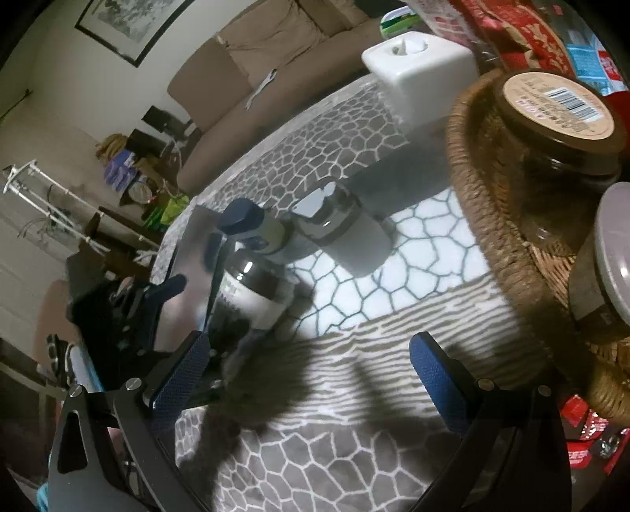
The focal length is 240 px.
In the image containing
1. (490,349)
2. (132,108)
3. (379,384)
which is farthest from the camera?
(132,108)

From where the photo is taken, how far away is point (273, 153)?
0.480 meters

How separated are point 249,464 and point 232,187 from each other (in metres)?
0.538

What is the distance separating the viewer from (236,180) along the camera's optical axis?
21.34 inches

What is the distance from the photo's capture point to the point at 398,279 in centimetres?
20.1

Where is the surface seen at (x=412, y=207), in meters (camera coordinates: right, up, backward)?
(0.103, 0.053, -0.220)

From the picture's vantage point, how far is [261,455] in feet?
0.639

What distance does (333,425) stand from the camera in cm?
17.4

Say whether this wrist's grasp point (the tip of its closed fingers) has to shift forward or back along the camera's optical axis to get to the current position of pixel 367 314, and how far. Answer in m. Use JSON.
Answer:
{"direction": "forward", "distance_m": 0.077}

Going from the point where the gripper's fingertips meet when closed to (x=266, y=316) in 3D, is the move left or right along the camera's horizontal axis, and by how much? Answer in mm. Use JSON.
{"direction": "left", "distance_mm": 42}

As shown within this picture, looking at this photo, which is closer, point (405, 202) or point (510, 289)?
point (510, 289)

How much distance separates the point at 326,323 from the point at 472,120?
0.231m

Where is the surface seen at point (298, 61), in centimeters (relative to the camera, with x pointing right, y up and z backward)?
(-5.2, 97.3, -87.9)

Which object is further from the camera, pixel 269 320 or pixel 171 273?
pixel 171 273

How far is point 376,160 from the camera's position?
28.3 cm

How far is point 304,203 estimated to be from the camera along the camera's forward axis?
190mm

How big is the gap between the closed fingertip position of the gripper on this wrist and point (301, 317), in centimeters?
12.3

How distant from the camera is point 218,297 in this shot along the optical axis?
0.234m

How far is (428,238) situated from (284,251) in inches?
7.09

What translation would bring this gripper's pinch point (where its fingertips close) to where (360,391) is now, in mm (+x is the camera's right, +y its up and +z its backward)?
(41, -72, -48)

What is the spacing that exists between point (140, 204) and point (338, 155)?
210.9cm

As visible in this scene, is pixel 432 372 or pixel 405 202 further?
pixel 405 202

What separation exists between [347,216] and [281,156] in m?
0.341

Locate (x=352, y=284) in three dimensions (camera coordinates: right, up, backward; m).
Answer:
(0.042, -0.023, -0.228)

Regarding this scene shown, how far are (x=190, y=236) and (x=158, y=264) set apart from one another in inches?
20.92

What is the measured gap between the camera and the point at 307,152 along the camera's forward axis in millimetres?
394

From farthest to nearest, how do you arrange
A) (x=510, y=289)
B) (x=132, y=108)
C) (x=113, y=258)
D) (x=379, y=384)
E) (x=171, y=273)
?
1. (x=132, y=108)
2. (x=113, y=258)
3. (x=171, y=273)
4. (x=379, y=384)
5. (x=510, y=289)
